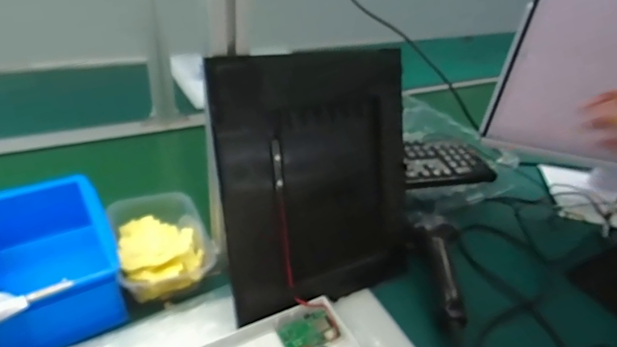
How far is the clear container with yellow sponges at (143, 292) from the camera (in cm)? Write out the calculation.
Edge pixels: (150, 194), (168, 298)
Real span ≈ 13.6 cm
Span in the image = √((168 - 150)² + (298 - 194)²) = 106 px
Focal length ≈ 420 px
Depth = focal length · real span / span in the image = 420 · 13.6 / 106 = 53.9 cm
